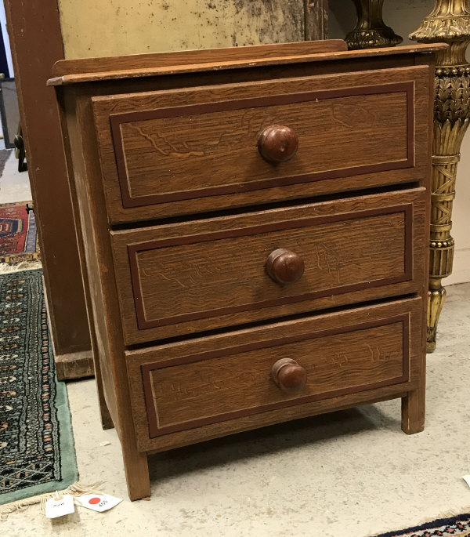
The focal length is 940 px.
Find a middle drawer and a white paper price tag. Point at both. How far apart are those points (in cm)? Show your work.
Middle drawer: pixel (269, 263), depth ≈ 149.6 cm
White paper price tag: pixel (98, 502), depth ≈ 155.8 cm
Gap in the image plane ≈ 48.3 cm
Depth gap = 155.8 - 149.6 = 6.2 cm
Distance = √(gap in the image plane² + depth gap²) = √(48.3² + 6.2²) = 48.7 cm
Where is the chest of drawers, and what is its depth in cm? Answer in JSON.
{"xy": [250, 235], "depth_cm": 148.4}
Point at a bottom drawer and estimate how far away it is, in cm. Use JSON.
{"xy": [268, 379], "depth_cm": 156.0}
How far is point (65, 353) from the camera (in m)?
2.009
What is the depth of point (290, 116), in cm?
144.9
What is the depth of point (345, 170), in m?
1.497
